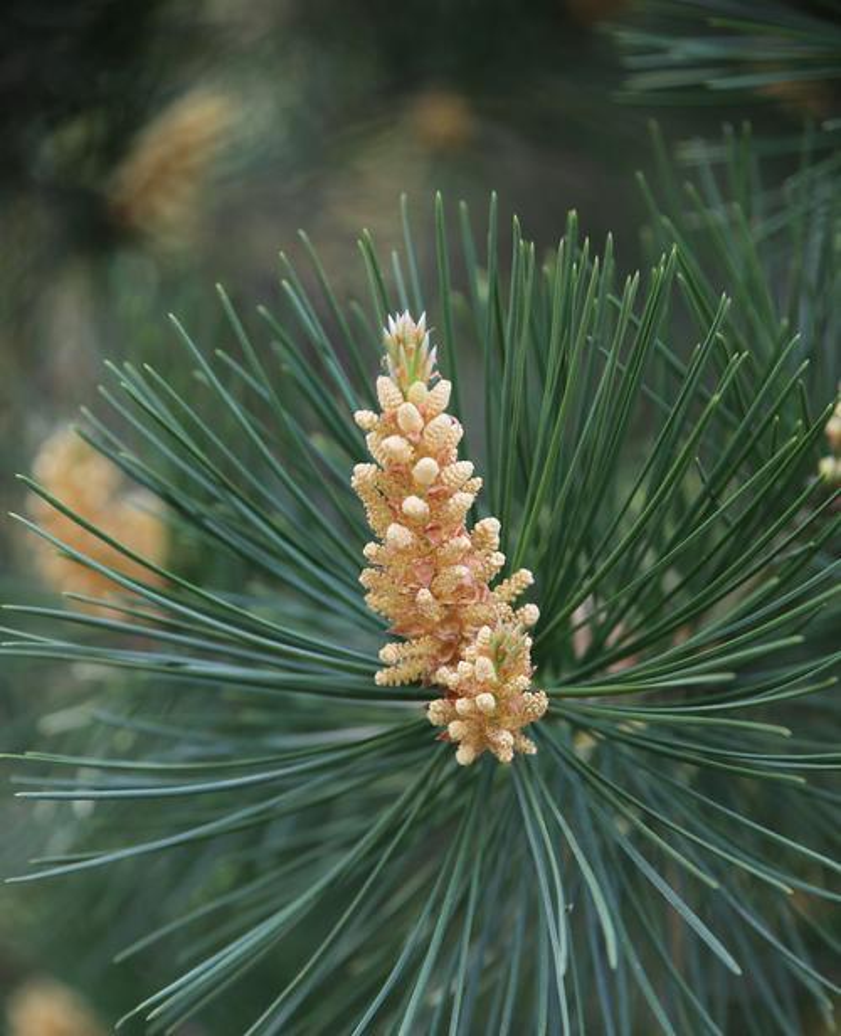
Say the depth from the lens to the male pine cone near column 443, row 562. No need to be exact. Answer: The male pine cone near column 443, row 562 sits about 29 centimeters away.
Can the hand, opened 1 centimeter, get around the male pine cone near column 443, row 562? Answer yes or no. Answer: No.
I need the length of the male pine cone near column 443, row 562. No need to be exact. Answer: Roughly 7 centimeters.
